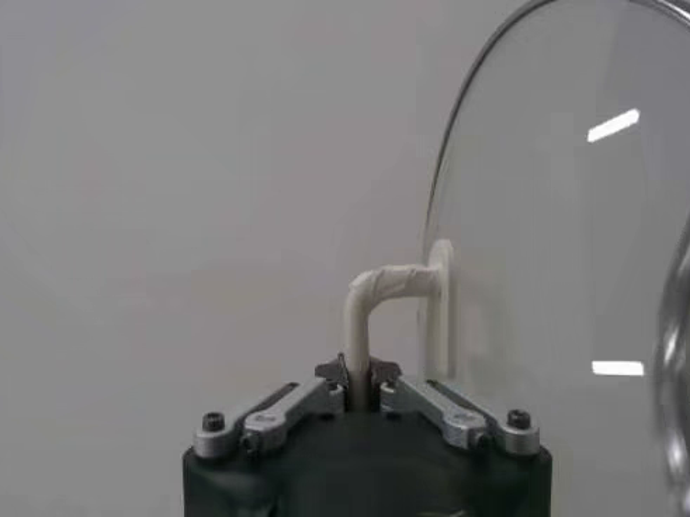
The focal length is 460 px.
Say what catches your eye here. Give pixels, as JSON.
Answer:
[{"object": "single white handle", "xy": [371, 302]}]

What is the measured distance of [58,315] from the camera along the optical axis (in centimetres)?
57.0

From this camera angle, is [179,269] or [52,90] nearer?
[179,269]

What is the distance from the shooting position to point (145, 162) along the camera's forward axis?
0.593 metres

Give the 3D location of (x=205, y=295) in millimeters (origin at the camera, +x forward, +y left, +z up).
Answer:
(550, 168, -45)

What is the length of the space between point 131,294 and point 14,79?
0.374m

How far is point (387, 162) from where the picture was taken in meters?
0.558

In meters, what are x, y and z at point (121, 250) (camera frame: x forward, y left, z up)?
(0.575, 0.284, 0.010)

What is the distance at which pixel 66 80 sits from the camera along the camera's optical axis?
0.630 meters

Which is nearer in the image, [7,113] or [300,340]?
[300,340]

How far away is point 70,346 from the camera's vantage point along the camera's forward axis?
0.558m

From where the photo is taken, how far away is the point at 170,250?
0.567 metres

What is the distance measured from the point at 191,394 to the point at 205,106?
0.363 m

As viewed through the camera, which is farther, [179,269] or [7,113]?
[7,113]

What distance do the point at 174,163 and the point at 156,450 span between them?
1.145 feet

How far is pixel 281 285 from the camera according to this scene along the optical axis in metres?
0.543

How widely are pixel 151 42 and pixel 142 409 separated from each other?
0.484m

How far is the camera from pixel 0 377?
1.842 feet
